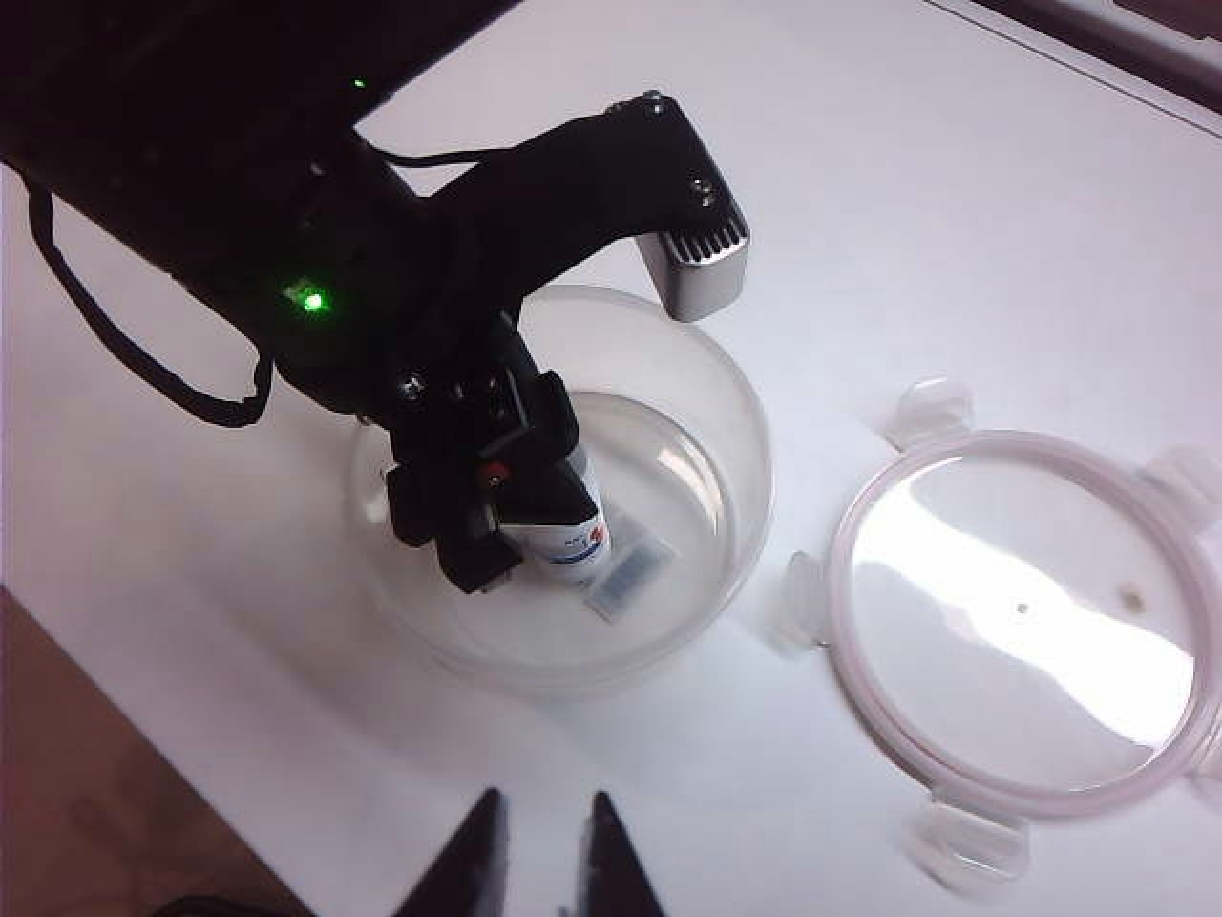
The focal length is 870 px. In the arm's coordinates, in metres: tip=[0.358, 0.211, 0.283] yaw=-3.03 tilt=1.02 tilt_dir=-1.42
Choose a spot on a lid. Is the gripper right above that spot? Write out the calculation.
Lid: at (1030, 640)
Spot straight below the gripper: (645, 867)
Offset right in the image ~ 0.151 m
Offset up in the image ~ 0.084 m
Image right, in the arm's axes = (cos(yaw), sin(yaw)) = (cos(-3.03), sin(-3.03)) = (-0.994, -0.111)
Image up, in the arm's axes = (-sin(yaw), cos(yaw)) = (0.111, -0.994)
Move = offset right * image right + offset up * image up = 0.151 * (-0.994, -0.111) + 0.084 * (0.111, -0.994) = (-0.141, -0.100) m
Goal = tip + move = (0.358, 0.211) + (-0.141, -0.100) = (0.217, 0.111) m
Length of the move = sqrt((-0.141)**2 + (-0.100)**2) = 0.173 m
Lined up (within 0.02 m)? 0.173 >= 0.02, so no
